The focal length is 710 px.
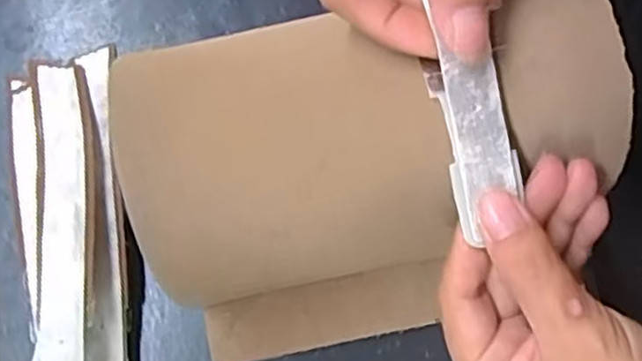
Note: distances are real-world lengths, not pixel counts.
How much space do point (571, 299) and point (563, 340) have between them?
1.3 cm

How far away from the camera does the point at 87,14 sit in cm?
38.4

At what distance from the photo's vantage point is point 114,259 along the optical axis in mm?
346

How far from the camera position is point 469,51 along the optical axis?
220 mm

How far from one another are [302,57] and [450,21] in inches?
2.35

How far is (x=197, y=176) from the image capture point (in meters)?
0.248

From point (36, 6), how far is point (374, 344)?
254mm

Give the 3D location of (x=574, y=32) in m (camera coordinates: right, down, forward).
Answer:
(0.091, -0.053, 0.247)

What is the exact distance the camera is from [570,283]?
22.5cm

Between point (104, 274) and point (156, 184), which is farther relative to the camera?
point (104, 274)

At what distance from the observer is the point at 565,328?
22.3 centimetres

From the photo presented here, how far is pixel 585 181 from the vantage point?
0.247 meters

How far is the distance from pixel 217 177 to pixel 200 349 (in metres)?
0.142

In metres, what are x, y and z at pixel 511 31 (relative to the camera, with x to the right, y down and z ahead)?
(0.068, -0.053, 0.246)

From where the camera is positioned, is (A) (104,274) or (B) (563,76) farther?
(A) (104,274)

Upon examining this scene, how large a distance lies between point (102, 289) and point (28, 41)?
0.469 feet

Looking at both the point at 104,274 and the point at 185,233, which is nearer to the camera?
the point at 185,233

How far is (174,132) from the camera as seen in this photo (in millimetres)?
250

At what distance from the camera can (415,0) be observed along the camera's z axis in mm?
239

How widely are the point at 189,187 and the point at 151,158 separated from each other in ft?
0.054

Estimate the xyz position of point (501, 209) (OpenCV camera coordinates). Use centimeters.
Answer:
(6.1, 1.0, 23.6)
